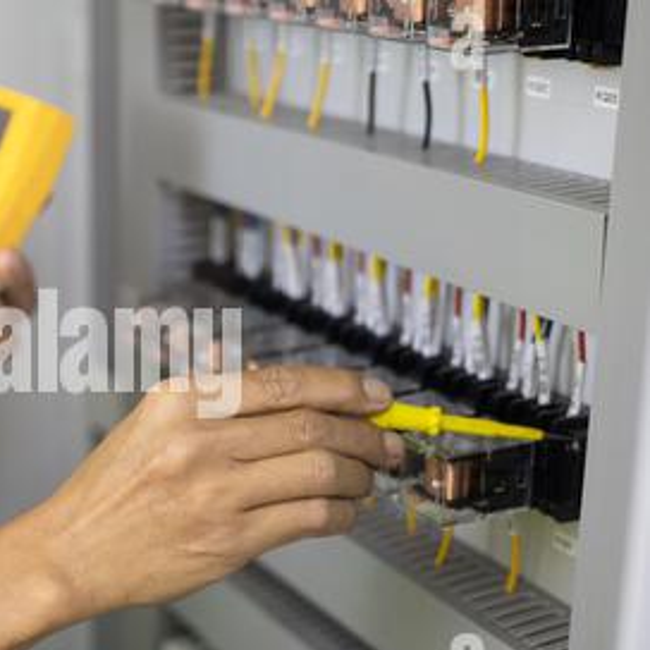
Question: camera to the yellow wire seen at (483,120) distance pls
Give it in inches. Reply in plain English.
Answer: In this image, the depth of the yellow wire seen at (483,120) is roughly 42.7 in.

